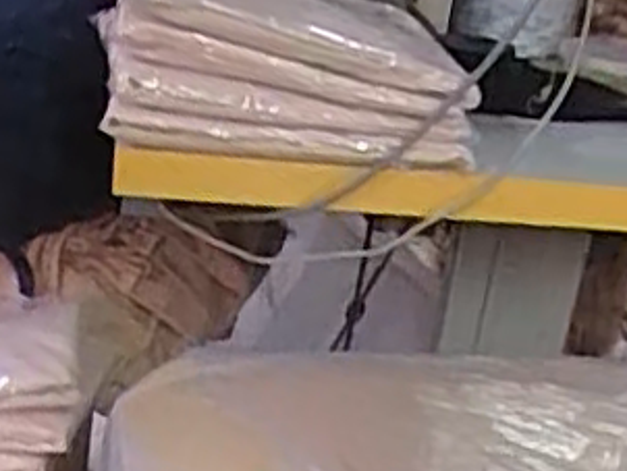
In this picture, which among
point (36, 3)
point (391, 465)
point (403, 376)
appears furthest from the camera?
point (36, 3)

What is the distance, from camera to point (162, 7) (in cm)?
83.0

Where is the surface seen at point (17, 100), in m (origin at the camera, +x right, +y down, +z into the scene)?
(-0.254, -0.116, 1.045)

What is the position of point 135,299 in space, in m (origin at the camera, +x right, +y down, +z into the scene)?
(-0.175, 0.063, 1.200)

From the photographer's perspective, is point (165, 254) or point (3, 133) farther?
point (165, 254)

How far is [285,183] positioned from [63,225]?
0.309 m

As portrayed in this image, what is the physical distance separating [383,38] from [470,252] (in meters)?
0.456

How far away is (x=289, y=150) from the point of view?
2.888 feet

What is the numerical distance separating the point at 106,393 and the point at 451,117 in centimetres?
45.5

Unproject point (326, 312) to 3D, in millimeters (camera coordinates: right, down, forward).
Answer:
(16, 94, 1495)

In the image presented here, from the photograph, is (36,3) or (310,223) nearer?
(36,3)

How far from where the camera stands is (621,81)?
110.2cm

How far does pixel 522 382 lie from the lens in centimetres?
83.4

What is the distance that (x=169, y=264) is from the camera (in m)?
1.196

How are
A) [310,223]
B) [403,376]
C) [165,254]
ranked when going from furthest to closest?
[310,223], [165,254], [403,376]

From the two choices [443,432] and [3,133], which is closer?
[443,432]

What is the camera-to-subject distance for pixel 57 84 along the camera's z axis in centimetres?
102.5

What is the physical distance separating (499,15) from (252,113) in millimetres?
417

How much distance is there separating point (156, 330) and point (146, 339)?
16 millimetres

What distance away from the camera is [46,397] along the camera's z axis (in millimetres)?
928

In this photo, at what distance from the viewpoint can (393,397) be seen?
0.803 m

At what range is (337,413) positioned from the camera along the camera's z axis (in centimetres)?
77.8

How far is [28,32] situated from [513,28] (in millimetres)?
459
